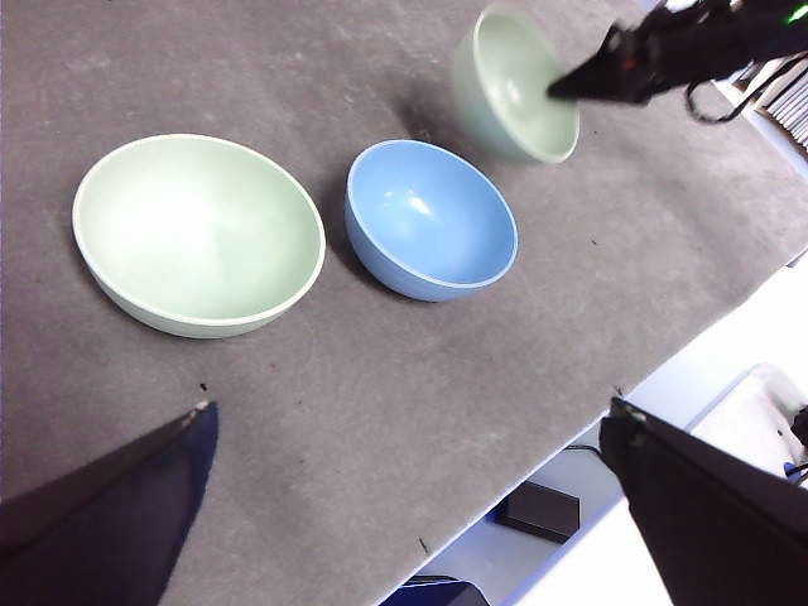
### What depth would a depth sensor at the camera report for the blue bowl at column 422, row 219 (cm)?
47.5 cm.

